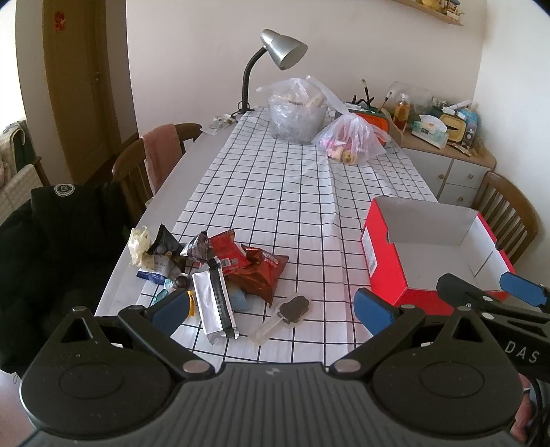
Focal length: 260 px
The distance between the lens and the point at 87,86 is 163.0 cm.
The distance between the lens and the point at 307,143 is 84.3 cm.
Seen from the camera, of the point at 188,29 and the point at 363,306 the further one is the point at 188,29.
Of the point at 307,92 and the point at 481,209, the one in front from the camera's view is the point at 307,92.
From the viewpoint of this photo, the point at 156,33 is 85.2 cm away.
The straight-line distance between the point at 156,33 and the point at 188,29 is 16.4 cm.
